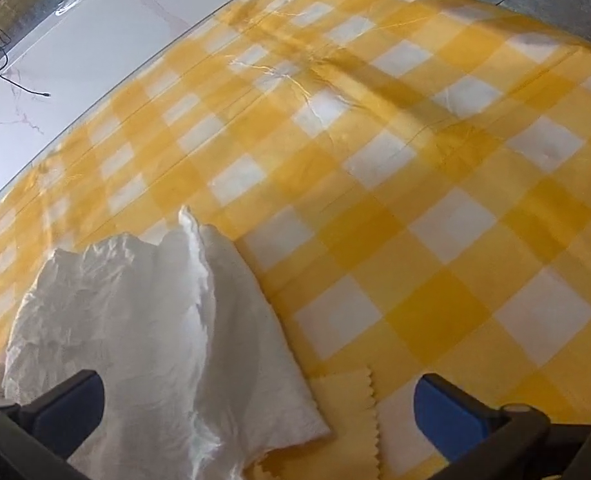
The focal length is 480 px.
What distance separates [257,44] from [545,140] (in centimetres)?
22.5

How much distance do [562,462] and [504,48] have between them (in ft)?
0.731

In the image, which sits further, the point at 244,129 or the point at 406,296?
the point at 244,129

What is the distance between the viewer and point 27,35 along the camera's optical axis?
132.1 cm

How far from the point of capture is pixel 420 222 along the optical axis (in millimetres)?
195

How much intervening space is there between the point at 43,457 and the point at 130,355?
3.81 inches

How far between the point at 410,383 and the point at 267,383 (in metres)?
0.050

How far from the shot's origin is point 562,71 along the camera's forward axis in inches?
8.18

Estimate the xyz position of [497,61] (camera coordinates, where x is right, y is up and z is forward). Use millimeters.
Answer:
(108, 95, 229)

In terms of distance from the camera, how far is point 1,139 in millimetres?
1300

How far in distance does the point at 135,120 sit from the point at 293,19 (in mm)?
144

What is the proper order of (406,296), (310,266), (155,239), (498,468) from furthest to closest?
(155,239) → (310,266) → (406,296) → (498,468)

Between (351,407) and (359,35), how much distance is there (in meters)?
0.228

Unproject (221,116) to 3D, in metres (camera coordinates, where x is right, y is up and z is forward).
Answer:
(-0.046, 0.078, 0.296)

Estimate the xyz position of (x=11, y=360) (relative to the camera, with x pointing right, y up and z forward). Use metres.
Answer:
(-0.104, -0.044, 0.152)

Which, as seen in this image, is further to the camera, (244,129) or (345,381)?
(244,129)

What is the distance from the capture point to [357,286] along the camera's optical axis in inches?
7.55

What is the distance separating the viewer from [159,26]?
1369 mm

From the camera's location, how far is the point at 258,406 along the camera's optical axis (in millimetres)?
157

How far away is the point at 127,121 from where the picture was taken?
1.174 feet

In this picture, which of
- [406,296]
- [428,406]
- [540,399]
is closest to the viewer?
[428,406]

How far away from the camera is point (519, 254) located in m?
0.168
